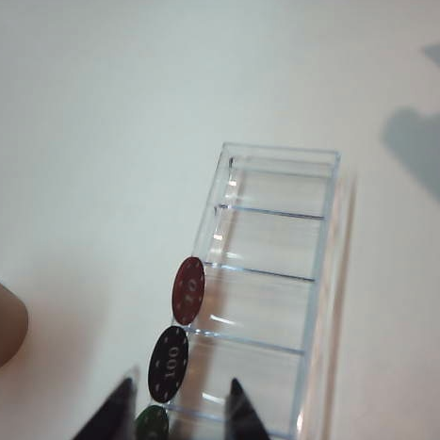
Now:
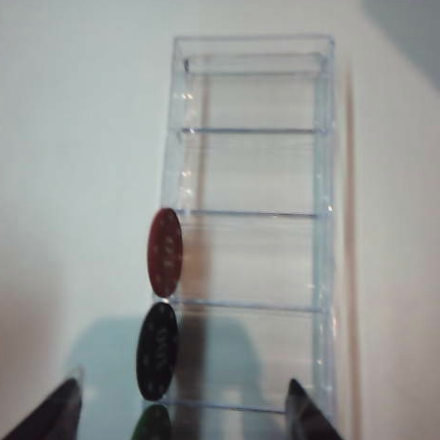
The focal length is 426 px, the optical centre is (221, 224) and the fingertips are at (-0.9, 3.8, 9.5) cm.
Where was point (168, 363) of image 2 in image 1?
[176, 377]
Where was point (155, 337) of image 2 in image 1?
[168, 351]
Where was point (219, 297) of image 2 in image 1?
[226, 333]
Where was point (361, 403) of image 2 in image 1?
out of view
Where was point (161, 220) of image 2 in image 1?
[189, 265]
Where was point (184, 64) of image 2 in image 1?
[229, 161]
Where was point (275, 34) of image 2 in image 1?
[300, 147]
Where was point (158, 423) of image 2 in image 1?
[158, 422]
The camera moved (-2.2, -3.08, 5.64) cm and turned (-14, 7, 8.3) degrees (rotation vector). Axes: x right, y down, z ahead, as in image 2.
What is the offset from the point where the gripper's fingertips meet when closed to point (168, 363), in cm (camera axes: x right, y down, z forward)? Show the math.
In image 1: (176, 377)
Lens distortion: small
Corrected for the turn = (176, 377) rotated by (14, -7, -8.3) degrees = (141, 277)
Disparity in y = 277 - 363 = -86 px
Pixels from centre = 277 - 224 = 53 px
Depth = (focal length * move down - pixels from centre * move ahead) / disparity = (426 * (-3.08) - 53 * 5.64) / (-86) = (-1312.08 - 298.92) / (-86) = -1611 / (-86) = 18.7 cm
Right of the camera = (x - centre x) * depth / focal length = (168 - 221) * 18.7 / 426 = -2.3 cm
Down from the camera = (y - centre y) * depth / focal length = (363 - 224) * 18.7 / 426 = 6.1 cm
Offset = (right, down, depth) - fingertips = (-2.3, 6.1, 18.7) - (-0.9, 3.8, 9.5) = (-1.4, 2.3, 9.2) cm
Between the fingers? no
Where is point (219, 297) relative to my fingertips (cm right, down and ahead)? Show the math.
In image 1: (226, 333)
Lens distortion: small
Corrected for the turn = (226, 333) rotated by (14, -7, -8.3) degrees = (182, 229)
Disparity in y = 229 - 297 = -68 px
Pixels from centre = 229 - 224 = 5 px
Depth = (focal length * move down - pixels from centre * move ahead) / disparity = (426 * (-3.08) - 5 * 5.64) / (-68) = (-1312.08 - 28.2) / (-68) = -1340.28 / (-68) = 19.7 cm
Right of the camera = (x - centre x) * depth / focal length = (219 - 221) * 19.7 / 426 = -0.1 cm
Down from the camera = (y - centre y) * depth / focal length = (297 - 224) * 19.7 / 426 = 3.4 cm
Offset = (right, down, depth) - fingertips = (-0.1, 3.4, 19.7) - (-0.9, 3.8, 9.5) = (0.8, -0.4, 10.2) cm
Between the fingers? no
